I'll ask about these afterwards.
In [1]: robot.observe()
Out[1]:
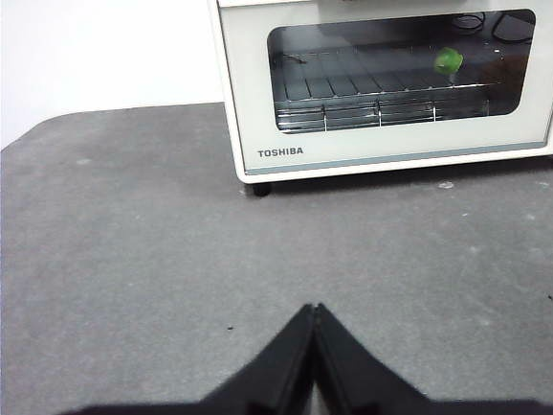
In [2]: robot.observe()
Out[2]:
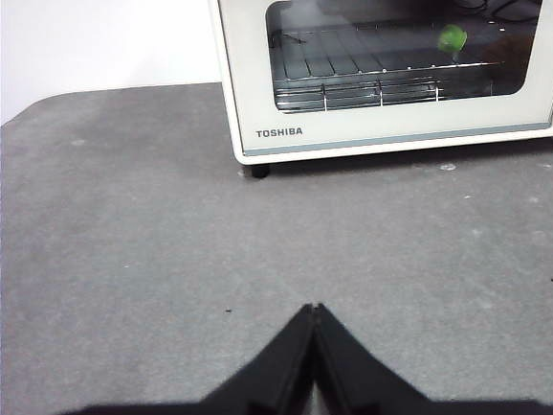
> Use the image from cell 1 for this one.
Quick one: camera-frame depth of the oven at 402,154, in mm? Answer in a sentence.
In camera coordinates, the oven at 402,154 has a depth of 417 mm.
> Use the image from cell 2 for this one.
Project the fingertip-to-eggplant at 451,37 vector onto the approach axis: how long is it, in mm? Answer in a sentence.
The approach-axis offset between the TCP and the eggplant at 451,37 is 293 mm.
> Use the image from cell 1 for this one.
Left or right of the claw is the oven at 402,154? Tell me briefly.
The oven at 402,154 lies to the gripper's right.
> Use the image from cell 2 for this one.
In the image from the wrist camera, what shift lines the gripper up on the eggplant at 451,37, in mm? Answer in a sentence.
Before approaching the eggplant at 451,37, the arm must first move 114 mm to the right and 94 mm up.
